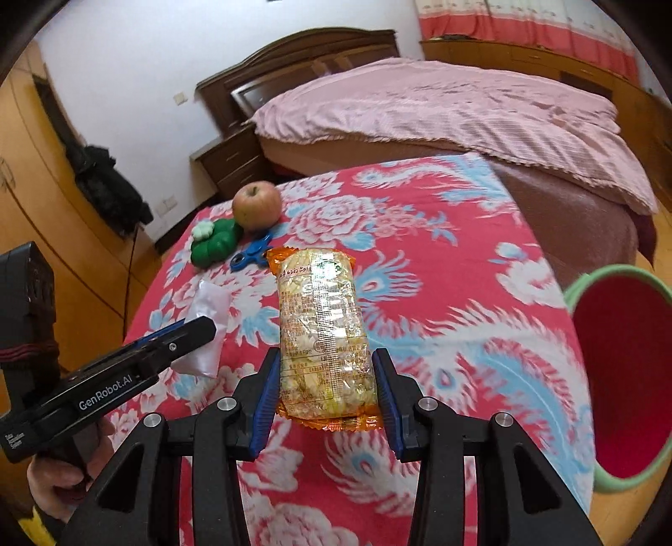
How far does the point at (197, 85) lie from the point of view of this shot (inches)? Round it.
49 inches
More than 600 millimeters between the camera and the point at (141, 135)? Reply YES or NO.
YES
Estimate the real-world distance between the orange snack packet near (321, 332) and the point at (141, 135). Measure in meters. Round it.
2.01 meters
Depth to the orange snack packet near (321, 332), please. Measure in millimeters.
114 millimeters
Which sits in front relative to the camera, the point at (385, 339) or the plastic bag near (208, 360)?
the plastic bag near (208, 360)
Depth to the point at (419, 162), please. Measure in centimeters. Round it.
35 centimeters
